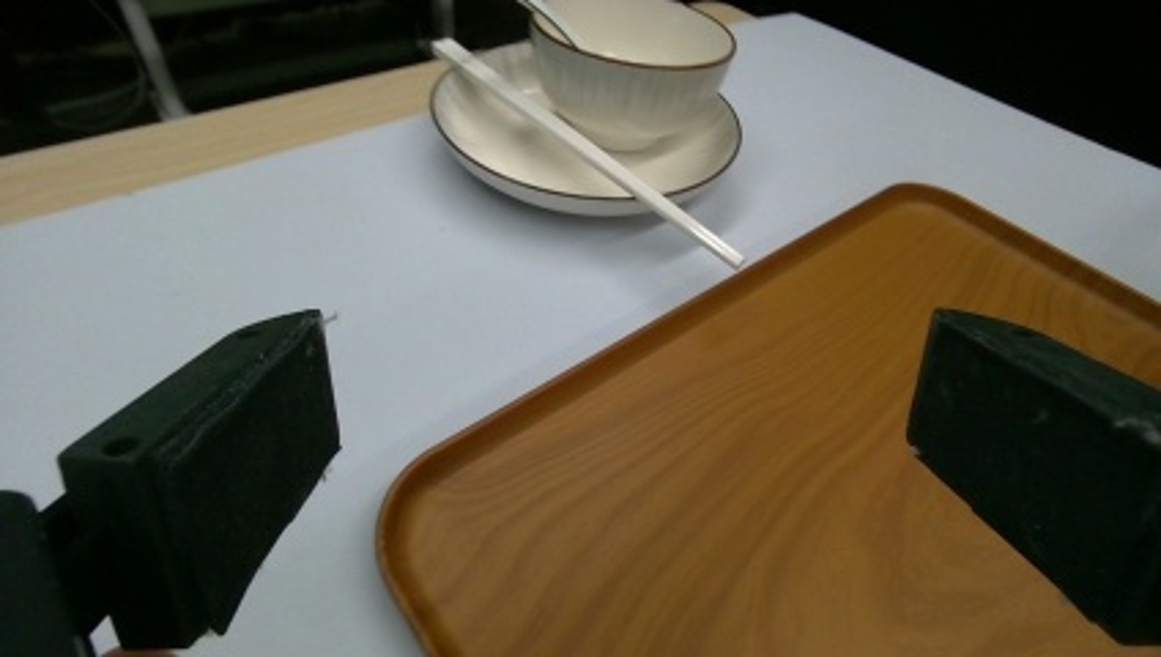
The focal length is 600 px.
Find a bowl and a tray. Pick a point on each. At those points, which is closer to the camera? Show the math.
Bowl: at (631, 88), depth: about 30.2 cm
Tray: at (691, 507), depth: about 21.3 cm
Compare the depths: 21.3 < 30.2
Answer: tray
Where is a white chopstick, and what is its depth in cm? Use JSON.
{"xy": [450, 50], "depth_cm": 35.6}
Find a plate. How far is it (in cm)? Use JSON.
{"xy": [502, 146], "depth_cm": 35.1}
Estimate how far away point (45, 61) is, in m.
1.487
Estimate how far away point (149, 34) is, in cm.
124.5
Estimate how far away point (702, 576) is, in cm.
19.7
